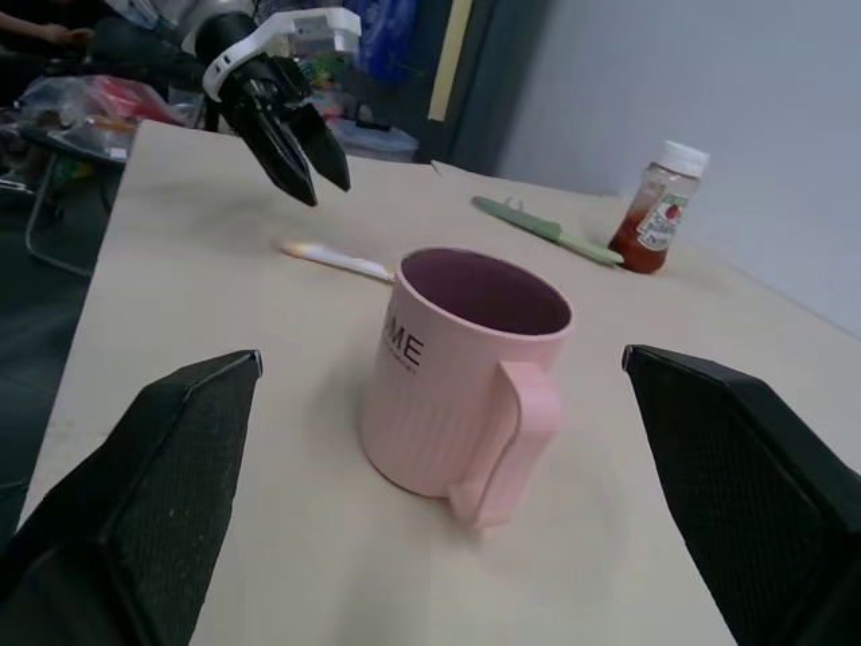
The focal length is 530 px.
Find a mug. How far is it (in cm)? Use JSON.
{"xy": [466, 370], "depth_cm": 20.5}
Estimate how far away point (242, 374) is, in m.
0.094
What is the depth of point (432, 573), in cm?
21.4
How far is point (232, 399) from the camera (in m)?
0.088
